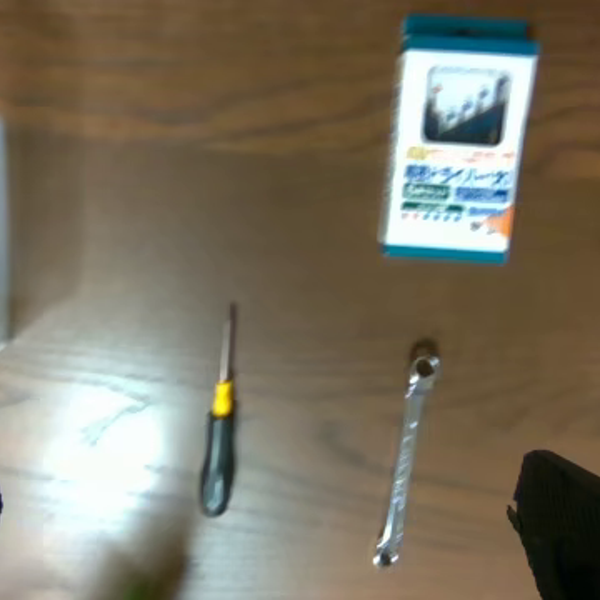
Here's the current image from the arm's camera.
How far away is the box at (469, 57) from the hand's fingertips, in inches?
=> ~12.2 inches
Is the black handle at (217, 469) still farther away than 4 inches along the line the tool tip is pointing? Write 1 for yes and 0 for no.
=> 1
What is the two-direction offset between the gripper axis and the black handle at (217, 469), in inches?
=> 1.0 inches to the left; 7.7 inches down
